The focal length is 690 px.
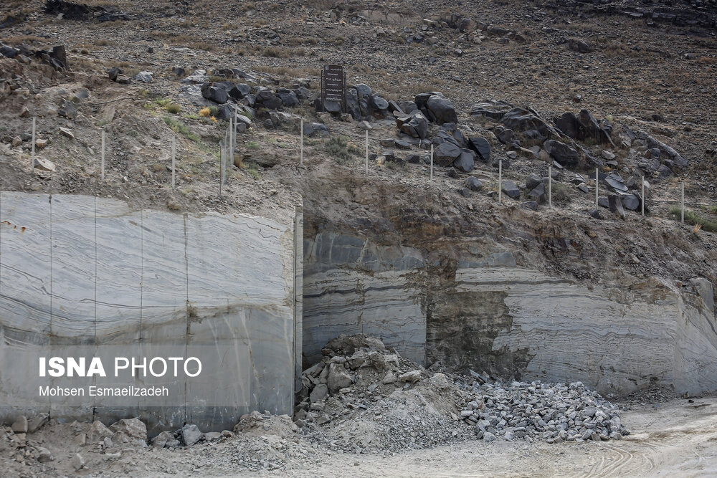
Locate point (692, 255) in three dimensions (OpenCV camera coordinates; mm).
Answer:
(9295, 458, 19125)

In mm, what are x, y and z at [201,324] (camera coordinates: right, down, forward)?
(-3025, 1654, 13227)

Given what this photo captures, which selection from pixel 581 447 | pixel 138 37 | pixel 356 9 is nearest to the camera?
pixel 581 447

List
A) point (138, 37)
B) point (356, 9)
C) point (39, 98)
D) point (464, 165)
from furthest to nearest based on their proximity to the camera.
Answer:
1. point (356, 9)
2. point (138, 37)
3. point (464, 165)
4. point (39, 98)

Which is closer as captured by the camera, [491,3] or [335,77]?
[335,77]

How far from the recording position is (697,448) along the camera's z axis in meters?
12.6

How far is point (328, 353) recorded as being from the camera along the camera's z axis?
51.2 ft

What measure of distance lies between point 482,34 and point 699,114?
40.4 feet

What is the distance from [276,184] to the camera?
1634 centimetres

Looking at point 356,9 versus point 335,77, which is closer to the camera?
point 335,77

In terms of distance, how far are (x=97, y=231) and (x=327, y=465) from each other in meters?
6.02

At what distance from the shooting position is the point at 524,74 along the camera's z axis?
108ft

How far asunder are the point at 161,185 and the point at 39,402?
4740mm

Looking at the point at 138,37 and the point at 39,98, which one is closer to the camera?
the point at 39,98

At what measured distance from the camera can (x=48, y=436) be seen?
11.7m

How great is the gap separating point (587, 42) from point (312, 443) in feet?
102

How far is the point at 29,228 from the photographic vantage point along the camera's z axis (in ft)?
40.7

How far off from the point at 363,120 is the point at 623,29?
23951 mm

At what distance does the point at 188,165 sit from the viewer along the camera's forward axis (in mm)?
15578

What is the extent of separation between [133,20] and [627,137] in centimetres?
2428

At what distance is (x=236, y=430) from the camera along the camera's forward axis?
1284cm

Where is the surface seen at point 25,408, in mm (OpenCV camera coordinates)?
(-5743, 2918, 11867)

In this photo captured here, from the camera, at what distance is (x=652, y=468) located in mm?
11969
